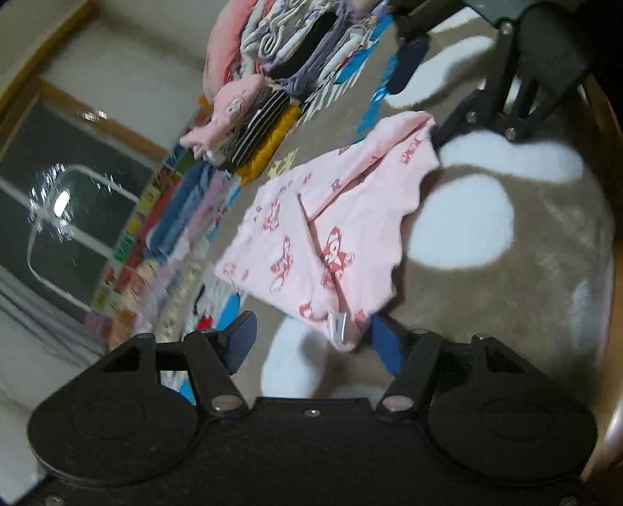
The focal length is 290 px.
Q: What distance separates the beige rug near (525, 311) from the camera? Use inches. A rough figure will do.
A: 3 in.
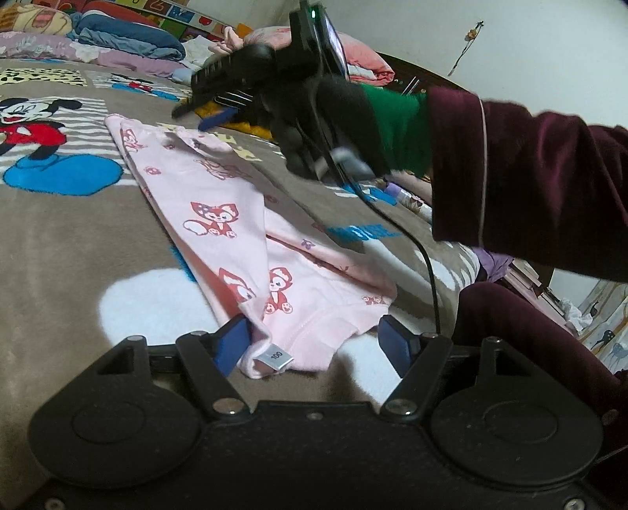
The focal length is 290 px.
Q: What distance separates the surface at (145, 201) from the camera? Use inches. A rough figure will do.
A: 7 in.
